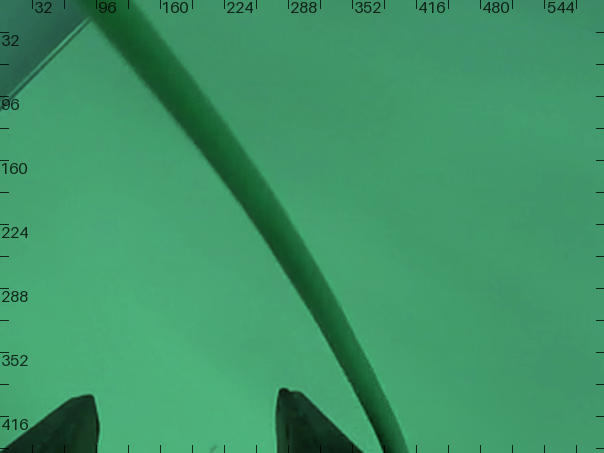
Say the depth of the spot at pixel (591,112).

Approx. 17.5 inches

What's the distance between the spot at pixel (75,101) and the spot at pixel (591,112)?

Approx. 16.3 inches

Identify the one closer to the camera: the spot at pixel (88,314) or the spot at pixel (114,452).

The spot at pixel (114,452)

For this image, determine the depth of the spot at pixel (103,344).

Approx. 18.5 inches

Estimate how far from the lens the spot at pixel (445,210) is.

Approx. 17.3 inches

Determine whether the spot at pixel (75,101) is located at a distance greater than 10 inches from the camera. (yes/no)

Yes

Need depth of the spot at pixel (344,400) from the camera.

Approx. 15.2 inches

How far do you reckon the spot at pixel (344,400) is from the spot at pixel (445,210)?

Approx. 5.0 inches

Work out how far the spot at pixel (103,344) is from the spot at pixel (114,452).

Approx. 3.1 inches

